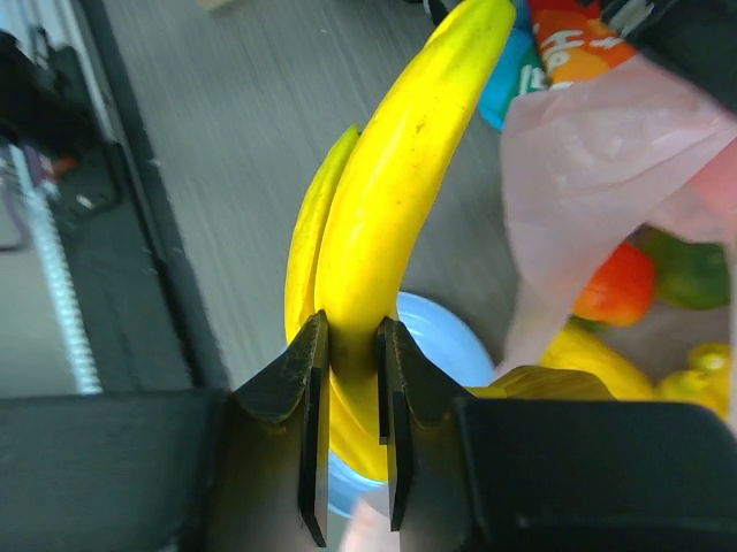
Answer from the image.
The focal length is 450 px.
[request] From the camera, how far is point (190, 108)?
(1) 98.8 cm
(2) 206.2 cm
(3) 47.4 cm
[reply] 3
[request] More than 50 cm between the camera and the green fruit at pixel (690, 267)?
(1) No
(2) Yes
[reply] 1
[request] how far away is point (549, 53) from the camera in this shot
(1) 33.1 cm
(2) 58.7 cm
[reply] 1
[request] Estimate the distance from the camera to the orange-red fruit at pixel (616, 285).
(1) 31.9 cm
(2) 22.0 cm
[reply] 1
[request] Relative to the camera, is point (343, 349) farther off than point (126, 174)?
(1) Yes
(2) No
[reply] 2
